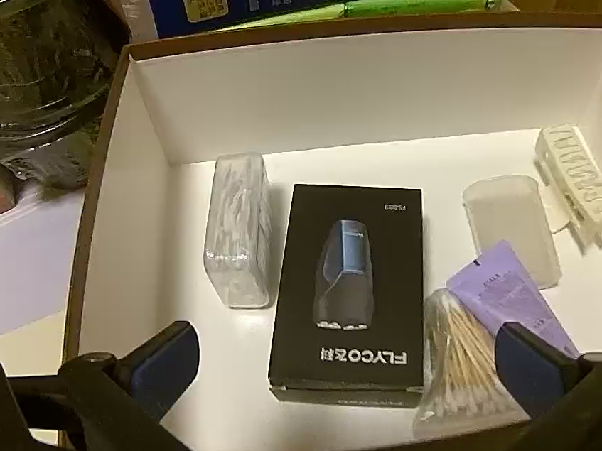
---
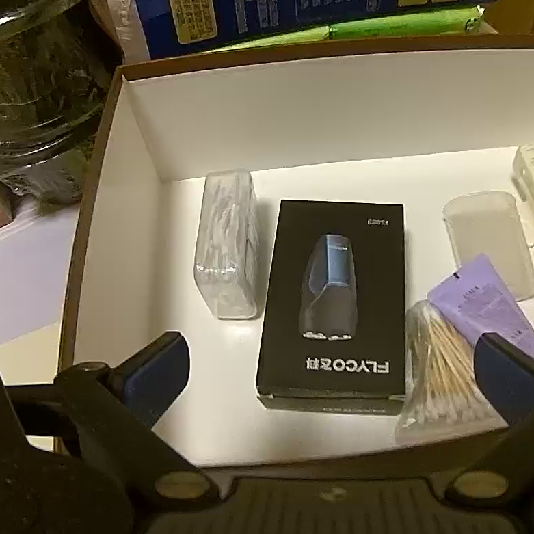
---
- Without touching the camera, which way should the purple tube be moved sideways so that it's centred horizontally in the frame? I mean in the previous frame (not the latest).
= left
